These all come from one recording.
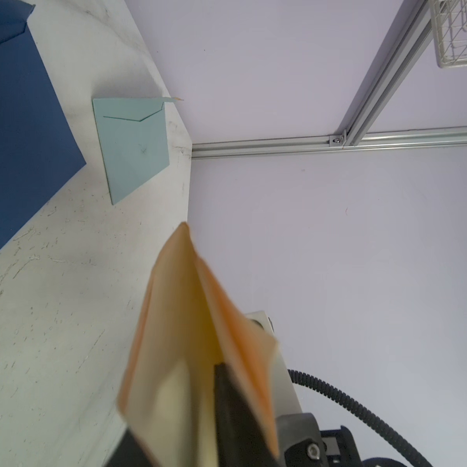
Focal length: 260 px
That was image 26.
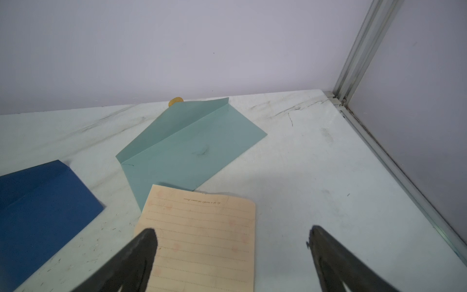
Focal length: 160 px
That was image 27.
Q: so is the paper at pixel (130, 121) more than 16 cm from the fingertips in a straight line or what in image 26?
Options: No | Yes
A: Yes
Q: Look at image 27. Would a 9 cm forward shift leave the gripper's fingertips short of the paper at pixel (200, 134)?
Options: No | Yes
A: Yes
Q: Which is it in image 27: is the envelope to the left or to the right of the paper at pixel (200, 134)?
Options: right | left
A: left
